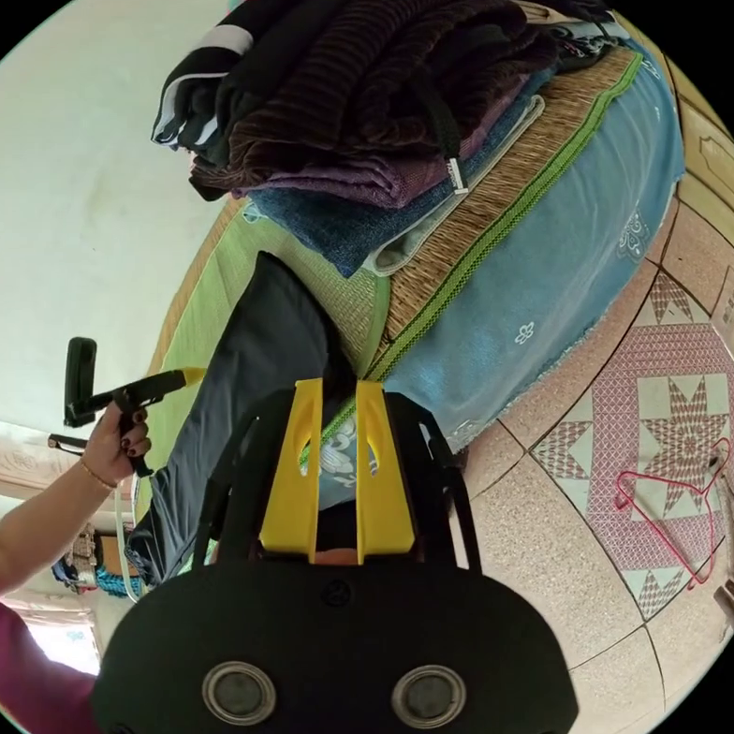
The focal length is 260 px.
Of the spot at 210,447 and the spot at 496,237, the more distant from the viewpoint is the spot at 210,447.
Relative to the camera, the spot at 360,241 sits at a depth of 235 mm.
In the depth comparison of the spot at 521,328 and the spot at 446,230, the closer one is the spot at 446,230.
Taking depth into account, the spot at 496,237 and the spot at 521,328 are 137 mm apart.
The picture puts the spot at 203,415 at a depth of 570 mm.
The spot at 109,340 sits 1035 mm from the camera.
